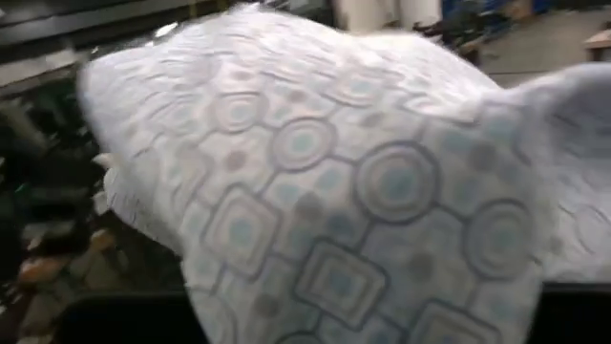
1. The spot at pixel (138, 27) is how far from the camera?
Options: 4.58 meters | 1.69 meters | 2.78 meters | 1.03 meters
4.58 meters
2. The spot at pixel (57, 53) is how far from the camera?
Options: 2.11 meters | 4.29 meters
4.29 meters
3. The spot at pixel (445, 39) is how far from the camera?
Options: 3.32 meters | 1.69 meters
3.32 meters
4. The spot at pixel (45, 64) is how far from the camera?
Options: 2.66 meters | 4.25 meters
4.25 meters
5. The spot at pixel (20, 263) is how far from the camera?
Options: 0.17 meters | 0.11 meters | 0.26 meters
0.26 meters
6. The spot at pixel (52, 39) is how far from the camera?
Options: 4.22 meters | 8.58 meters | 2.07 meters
4.22 meters
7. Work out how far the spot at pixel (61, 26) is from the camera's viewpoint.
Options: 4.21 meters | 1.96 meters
4.21 meters
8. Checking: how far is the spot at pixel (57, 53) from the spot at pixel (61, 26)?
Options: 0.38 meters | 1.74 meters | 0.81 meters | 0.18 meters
0.38 meters
